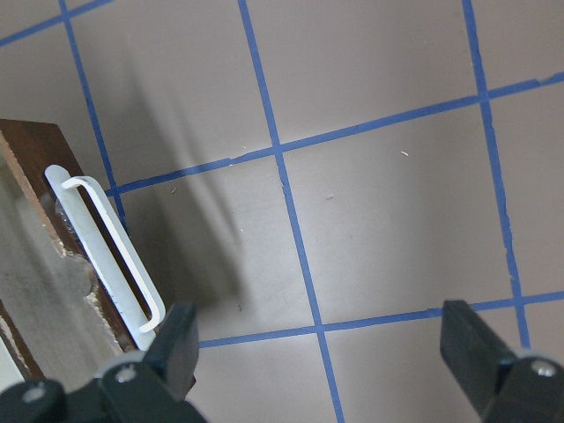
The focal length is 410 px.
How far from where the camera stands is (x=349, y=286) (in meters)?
0.512

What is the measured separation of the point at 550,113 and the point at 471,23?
4.93 inches

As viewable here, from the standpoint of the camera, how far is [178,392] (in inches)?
4.50

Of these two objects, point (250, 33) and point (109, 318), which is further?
point (250, 33)

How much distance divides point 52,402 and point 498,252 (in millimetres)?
475

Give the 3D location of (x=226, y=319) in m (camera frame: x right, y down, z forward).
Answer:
(-0.085, 0.148, 0.558)

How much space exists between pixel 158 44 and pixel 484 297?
49.7 cm

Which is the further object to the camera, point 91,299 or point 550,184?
point 550,184

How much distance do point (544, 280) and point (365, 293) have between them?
20.0cm

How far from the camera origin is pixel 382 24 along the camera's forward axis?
0.451m

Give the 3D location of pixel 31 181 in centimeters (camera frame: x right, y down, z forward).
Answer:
(-23.3, -2.6, 37.2)

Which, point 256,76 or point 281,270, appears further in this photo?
point 281,270

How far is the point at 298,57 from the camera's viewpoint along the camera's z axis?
0.477 m

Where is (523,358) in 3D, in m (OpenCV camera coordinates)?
(0.058, 0.037, 0.102)

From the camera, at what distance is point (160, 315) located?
399 millimetres

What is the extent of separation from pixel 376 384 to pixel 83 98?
53.6cm

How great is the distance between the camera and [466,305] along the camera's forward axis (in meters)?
0.130

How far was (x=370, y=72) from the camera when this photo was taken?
46.3 centimetres

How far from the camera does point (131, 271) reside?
15.52 inches

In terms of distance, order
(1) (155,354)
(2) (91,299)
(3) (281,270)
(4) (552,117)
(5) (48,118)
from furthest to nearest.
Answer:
1. (5) (48,118)
2. (3) (281,270)
3. (4) (552,117)
4. (2) (91,299)
5. (1) (155,354)

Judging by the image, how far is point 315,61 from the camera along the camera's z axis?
47.3 centimetres

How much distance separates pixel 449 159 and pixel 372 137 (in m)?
0.090

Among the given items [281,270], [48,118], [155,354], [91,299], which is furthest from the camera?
[48,118]
